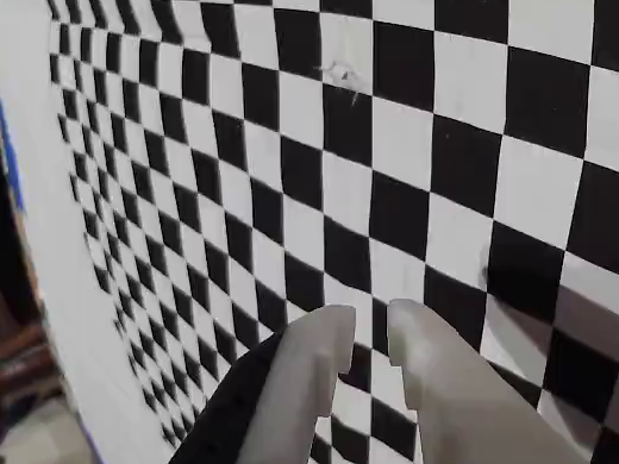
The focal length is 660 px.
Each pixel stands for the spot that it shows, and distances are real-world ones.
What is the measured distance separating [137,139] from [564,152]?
216 millimetres

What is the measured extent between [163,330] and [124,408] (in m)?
0.200

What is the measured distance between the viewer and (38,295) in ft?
2.160

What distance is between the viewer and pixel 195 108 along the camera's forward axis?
0.238 meters

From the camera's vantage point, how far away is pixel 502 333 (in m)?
0.154

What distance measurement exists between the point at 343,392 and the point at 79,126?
235mm

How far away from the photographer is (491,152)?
14.0 centimetres

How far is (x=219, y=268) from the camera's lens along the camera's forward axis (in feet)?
0.876

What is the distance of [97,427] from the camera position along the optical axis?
2.192 ft

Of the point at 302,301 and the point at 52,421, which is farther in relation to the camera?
the point at 52,421

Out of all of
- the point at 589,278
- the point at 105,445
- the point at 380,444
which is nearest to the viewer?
the point at 589,278

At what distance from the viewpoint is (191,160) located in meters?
0.254

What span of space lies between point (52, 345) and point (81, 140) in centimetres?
42.2

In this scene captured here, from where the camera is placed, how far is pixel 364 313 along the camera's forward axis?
0.641ft

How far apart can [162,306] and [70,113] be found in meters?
0.133

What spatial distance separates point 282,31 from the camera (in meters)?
0.183

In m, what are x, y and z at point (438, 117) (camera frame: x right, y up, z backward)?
(0.030, 0.027, -0.148)

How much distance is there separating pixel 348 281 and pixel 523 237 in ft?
0.227

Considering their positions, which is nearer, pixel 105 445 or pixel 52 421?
pixel 105 445

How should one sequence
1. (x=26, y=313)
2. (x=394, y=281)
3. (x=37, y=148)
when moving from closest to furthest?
1. (x=394, y=281)
2. (x=37, y=148)
3. (x=26, y=313)

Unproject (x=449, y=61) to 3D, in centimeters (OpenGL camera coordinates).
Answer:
(3.1, 3.8, -14.0)

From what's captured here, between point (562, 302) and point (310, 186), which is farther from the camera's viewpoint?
point (310, 186)

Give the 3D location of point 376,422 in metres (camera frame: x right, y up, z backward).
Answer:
(0.023, -0.065, -0.214)
